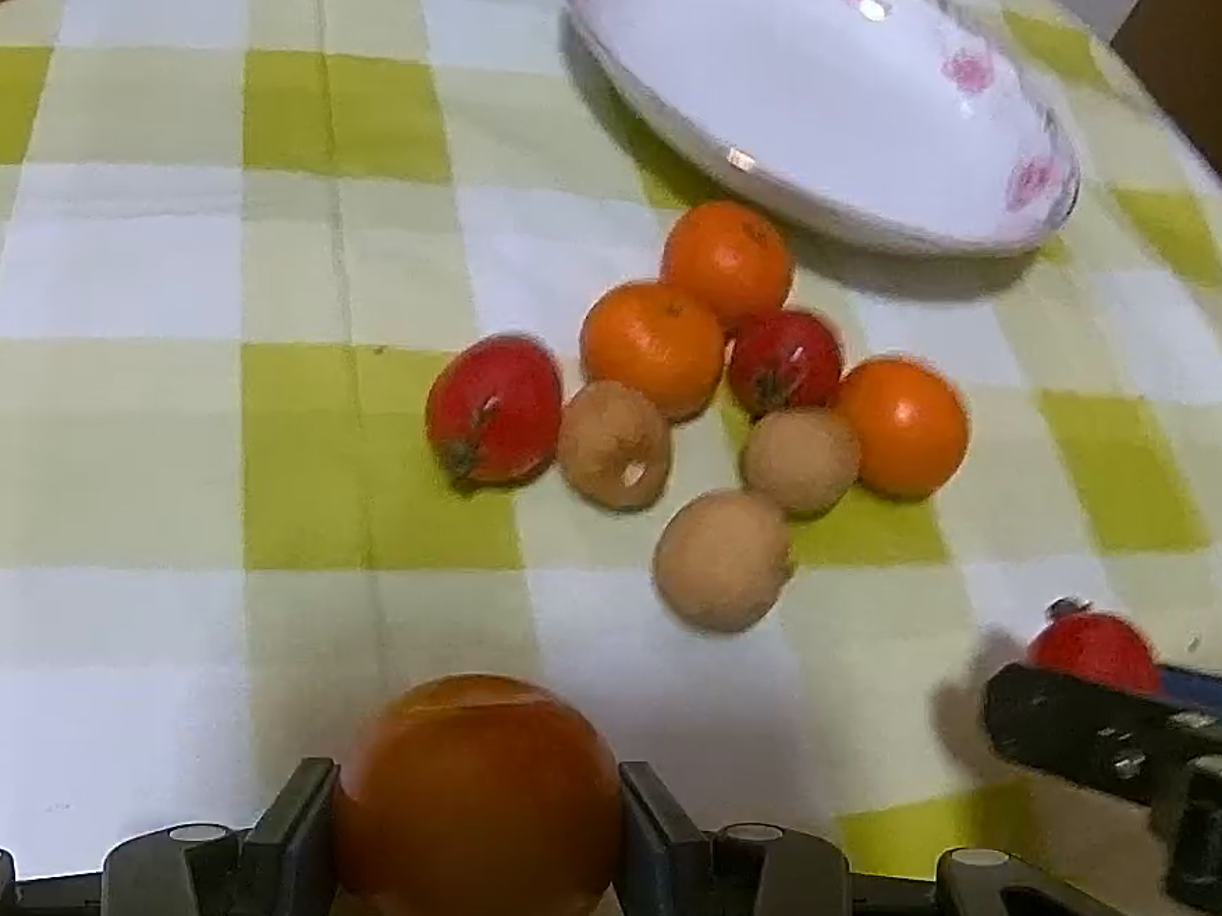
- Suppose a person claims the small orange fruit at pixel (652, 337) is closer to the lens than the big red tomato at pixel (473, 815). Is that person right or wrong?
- Wrong.
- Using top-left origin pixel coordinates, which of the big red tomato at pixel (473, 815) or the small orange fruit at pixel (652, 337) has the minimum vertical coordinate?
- The small orange fruit.
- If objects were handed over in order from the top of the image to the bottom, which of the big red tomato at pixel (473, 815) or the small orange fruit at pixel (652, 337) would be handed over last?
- The big red tomato.
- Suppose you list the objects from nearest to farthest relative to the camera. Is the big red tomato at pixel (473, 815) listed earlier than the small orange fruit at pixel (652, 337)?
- Yes.
